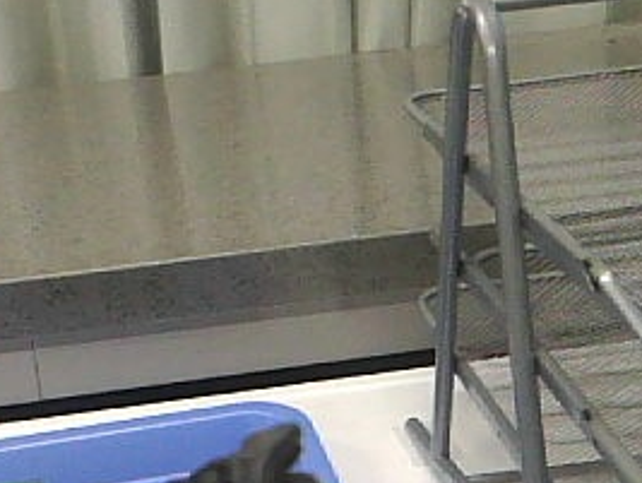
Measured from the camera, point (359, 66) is 123.9 cm away.
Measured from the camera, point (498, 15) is 46.6 cm away.
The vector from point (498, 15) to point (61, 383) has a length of 40.1 cm.
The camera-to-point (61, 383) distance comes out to 73.9 cm.
